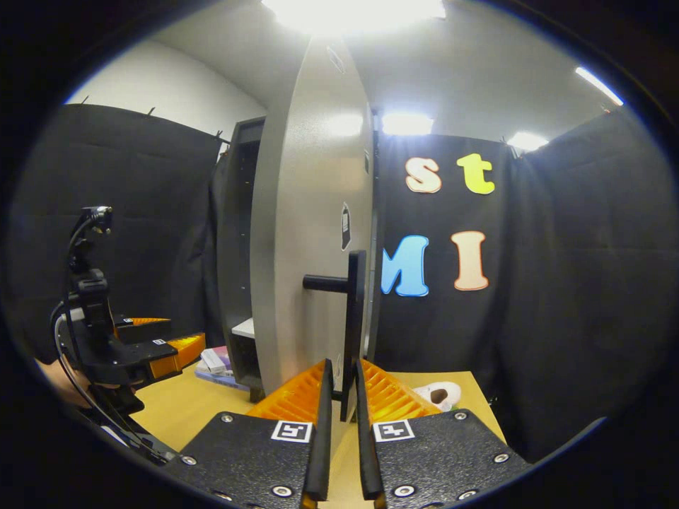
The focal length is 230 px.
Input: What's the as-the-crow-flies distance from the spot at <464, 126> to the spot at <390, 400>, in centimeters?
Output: ~159.7 centimeters
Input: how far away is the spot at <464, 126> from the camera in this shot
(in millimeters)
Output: ~1042 millimeters
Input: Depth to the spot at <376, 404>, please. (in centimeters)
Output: ~8.2 centimeters
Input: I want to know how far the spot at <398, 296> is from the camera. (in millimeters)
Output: ~925 millimeters
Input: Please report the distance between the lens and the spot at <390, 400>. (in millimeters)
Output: ~84 millimeters
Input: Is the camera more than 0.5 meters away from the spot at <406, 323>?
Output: Yep
